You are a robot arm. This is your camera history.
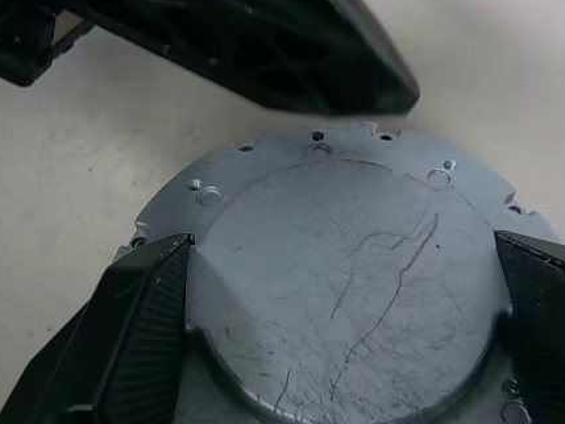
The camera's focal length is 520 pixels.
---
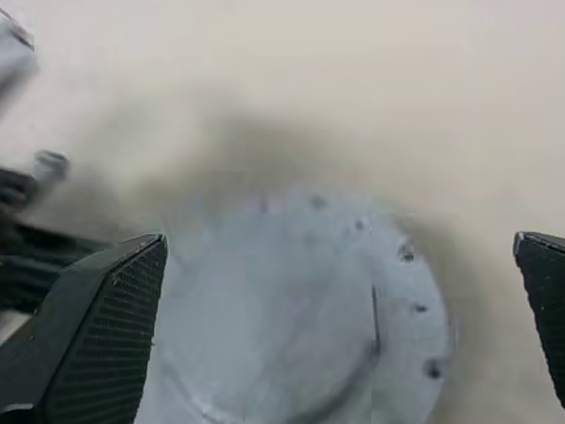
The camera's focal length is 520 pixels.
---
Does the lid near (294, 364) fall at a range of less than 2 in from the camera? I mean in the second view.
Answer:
Nope
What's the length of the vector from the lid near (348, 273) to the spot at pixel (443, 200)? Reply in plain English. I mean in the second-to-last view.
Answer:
About 1.0 in, straight-line.
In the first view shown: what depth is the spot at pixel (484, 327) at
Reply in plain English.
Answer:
Roughly 3.5 in.
